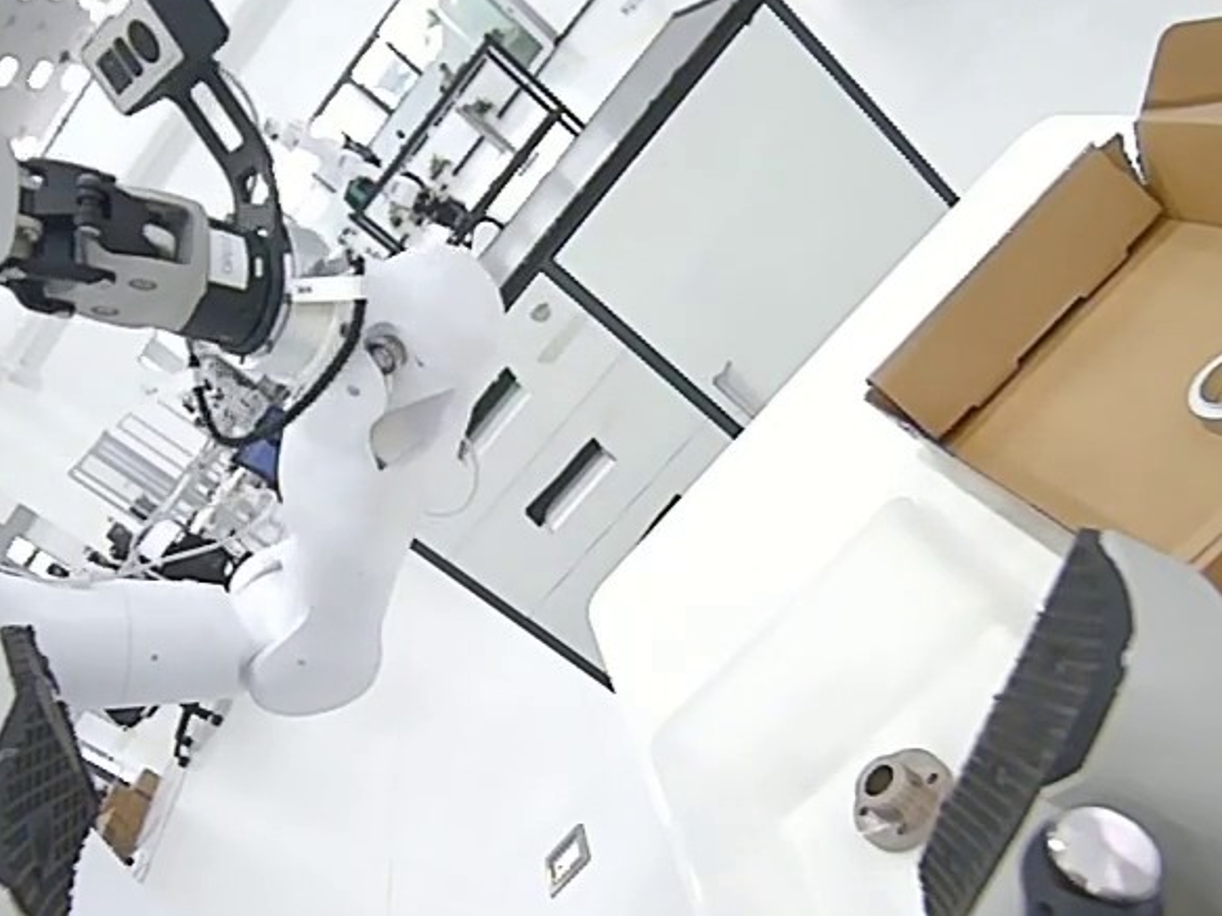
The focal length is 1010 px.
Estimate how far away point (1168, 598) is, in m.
0.09
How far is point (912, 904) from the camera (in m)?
0.48
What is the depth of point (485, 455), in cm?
115.4
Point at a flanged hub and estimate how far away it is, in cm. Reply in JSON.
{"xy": [902, 789], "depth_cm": 50.0}
